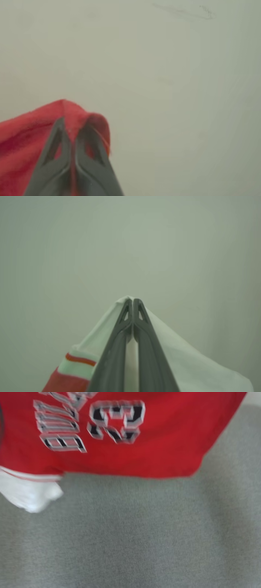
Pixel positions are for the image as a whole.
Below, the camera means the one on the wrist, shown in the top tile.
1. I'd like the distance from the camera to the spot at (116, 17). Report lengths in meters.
About 0.486 m.
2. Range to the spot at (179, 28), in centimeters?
About 48.7 cm.
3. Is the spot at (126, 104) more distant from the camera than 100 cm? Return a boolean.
False
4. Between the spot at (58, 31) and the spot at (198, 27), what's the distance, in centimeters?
About 24.2 cm.
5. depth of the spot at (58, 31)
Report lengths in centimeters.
About 49.0 cm.
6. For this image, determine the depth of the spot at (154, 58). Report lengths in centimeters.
About 48.2 cm.
